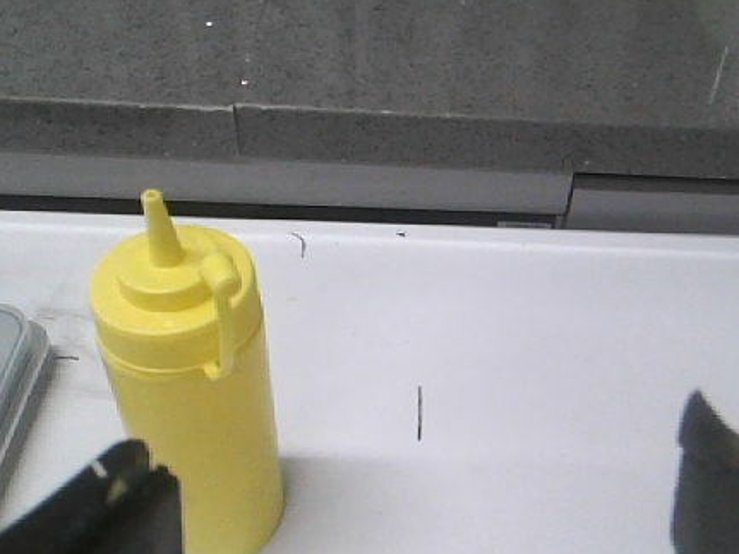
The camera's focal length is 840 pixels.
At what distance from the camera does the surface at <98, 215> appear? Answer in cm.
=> about 59.1 centimeters
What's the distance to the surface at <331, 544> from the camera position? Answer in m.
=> about 0.412 meters
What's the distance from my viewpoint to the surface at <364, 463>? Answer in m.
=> about 0.446 meters
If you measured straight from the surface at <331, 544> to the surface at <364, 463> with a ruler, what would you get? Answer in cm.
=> about 4.8 centimeters
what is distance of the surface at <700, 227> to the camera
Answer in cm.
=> about 58.7 centimeters
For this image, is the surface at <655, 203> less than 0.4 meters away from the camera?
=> no
